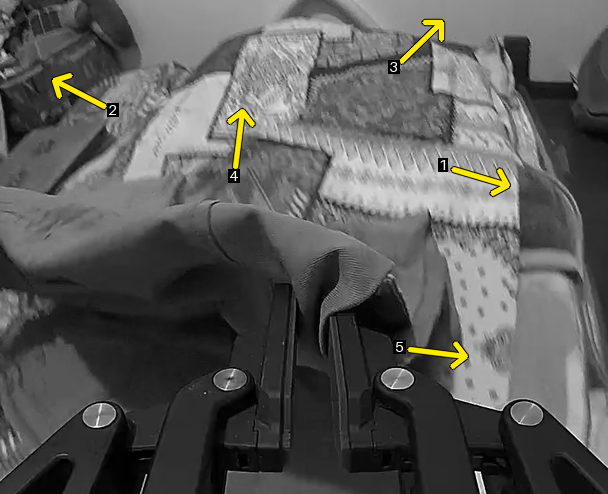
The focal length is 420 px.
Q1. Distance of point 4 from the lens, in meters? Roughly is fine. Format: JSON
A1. {"result_m": 0.71}

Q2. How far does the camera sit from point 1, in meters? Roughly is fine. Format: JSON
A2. {"result_m": 0.43}

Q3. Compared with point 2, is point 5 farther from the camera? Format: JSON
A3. {"result": false}

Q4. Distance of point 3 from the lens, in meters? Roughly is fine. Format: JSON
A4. {"result_m": 1.37}

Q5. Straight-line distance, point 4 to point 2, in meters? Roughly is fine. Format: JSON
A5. {"result_m": 1.20}

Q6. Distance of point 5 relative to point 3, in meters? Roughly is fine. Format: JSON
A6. {"result_m": 1.47}

